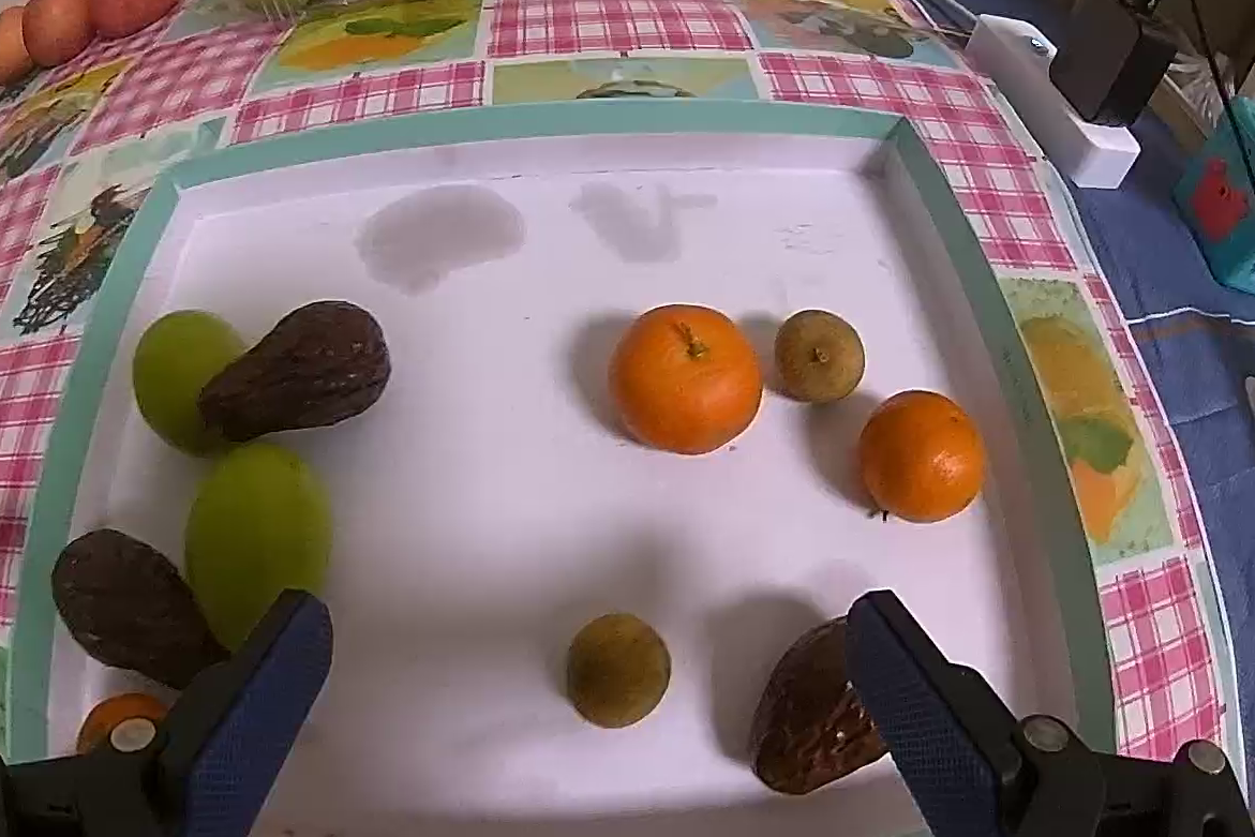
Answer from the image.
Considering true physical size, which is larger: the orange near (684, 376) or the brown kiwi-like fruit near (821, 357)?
orange
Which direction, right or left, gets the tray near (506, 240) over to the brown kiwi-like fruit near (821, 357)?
right
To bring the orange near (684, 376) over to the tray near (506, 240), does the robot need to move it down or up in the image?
up
